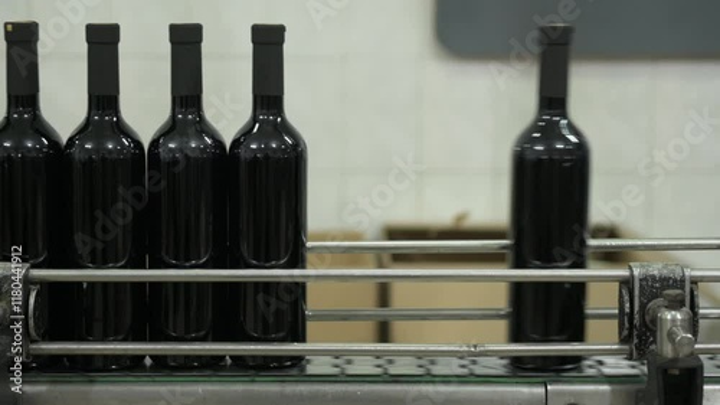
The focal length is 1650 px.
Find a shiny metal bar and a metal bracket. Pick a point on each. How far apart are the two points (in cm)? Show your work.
Shiny metal bar: at (329, 274), depth ≈ 145.5 cm
Metal bracket: at (645, 297), depth ≈ 145.5 cm
Offset across the image ≈ 28.0 cm
Depth offset = 145.5 − 145.5 = 0.0 cm
Distance = √(offset across the image² + depth offset²) = √(28.0² + 0.0²) = 28.0 cm
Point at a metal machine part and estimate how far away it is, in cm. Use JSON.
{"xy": [673, 355], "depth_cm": 140.9}
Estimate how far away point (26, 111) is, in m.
1.529
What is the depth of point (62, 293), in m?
1.519
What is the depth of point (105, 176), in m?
1.514
